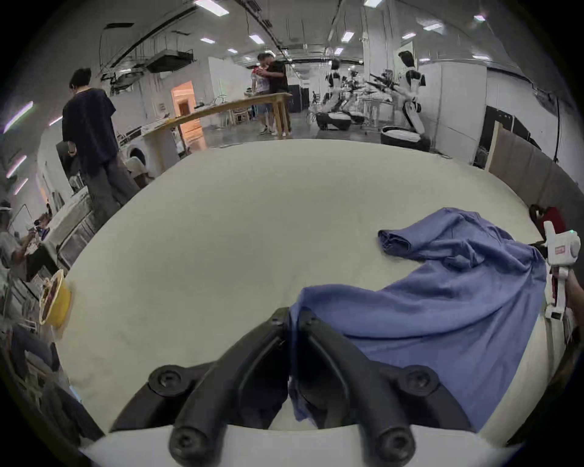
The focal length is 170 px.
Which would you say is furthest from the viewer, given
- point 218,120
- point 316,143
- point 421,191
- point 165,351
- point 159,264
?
point 218,120

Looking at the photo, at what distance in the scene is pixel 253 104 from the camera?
1.272m

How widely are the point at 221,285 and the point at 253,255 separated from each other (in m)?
0.070

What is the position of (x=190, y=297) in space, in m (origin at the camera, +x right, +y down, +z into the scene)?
(-0.148, 0.093, 0.214)

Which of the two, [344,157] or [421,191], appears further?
[344,157]

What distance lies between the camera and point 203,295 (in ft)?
0.714

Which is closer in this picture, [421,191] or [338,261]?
[338,261]

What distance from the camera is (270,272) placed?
242 mm

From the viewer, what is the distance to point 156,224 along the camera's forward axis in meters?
0.375

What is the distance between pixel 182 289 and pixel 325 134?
11.604 feet

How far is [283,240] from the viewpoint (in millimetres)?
290

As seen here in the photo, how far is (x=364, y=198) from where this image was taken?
0.367 m

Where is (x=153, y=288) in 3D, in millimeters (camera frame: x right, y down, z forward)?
(-239, 94, 225)

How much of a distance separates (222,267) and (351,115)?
4716mm

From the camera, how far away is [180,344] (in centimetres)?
16.1

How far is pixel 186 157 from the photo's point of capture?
88.5 centimetres

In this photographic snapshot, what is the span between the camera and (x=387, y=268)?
227 millimetres

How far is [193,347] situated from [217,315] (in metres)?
0.055

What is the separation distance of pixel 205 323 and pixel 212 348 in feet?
0.121

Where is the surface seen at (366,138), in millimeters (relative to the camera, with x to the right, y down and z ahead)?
(1348, -1739, 2646)

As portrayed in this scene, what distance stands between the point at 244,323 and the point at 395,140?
2.500 m

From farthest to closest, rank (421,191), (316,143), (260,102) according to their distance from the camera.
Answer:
(260,102) → (316,143) → (421,191)

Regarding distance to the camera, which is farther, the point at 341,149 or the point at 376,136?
the point at 376,136
